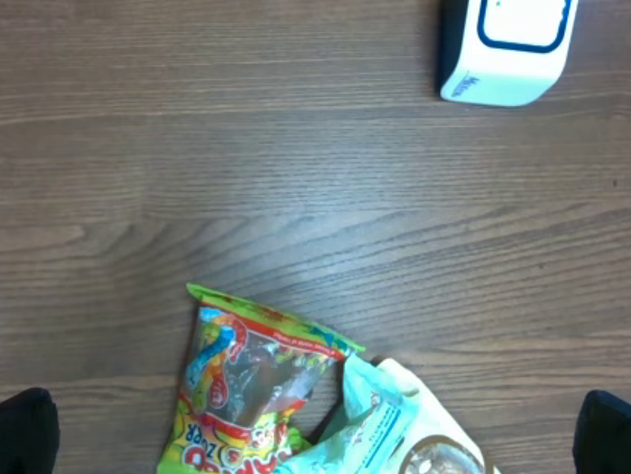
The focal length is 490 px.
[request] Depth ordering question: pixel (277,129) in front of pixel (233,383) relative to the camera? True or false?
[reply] False.
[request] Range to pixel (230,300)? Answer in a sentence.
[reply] Pixel (230,300) sits about 40.3 cm away.
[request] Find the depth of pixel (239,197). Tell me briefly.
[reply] Approximately 41.6 cm.
